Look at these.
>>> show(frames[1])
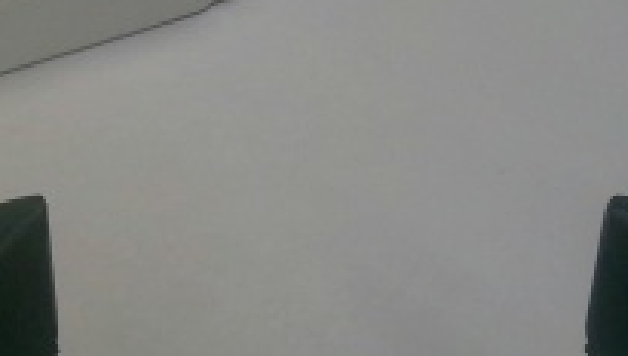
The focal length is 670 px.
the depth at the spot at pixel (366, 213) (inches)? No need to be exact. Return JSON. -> {"estimate_in": 9}
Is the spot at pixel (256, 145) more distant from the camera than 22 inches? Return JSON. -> {"estimate": false}
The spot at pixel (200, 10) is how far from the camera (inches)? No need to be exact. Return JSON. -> {"estimate_in": 12}
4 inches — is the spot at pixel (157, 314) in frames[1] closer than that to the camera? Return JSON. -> {"estimate": false}
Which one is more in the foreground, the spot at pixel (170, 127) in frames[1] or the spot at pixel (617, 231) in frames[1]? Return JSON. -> {"estimate": "spot at pixel (617, 231) in frames[1]"}
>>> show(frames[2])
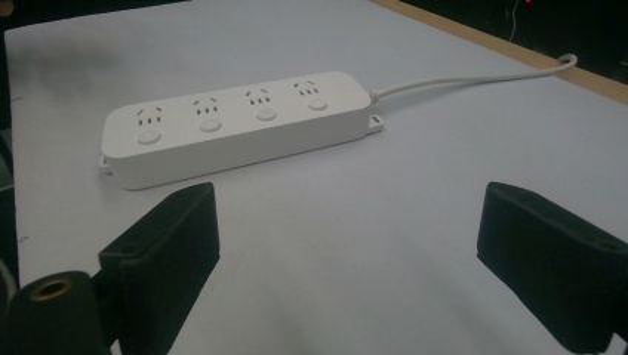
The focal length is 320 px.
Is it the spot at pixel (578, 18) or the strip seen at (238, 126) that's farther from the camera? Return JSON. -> {"estimate": "spot at pixel (578, 18)"}
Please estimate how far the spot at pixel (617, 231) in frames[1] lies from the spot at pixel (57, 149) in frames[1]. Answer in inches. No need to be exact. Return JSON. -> {"estimate_in": 7}
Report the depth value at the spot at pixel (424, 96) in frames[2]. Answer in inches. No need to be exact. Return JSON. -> {"estimate_in": 13}
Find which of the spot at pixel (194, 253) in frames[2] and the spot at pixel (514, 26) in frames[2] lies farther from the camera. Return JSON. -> {"estimate": "spot at pixel (514, 26) in frames[2]"}
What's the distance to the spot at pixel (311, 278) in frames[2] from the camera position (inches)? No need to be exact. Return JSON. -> {"estimate_in": 7}
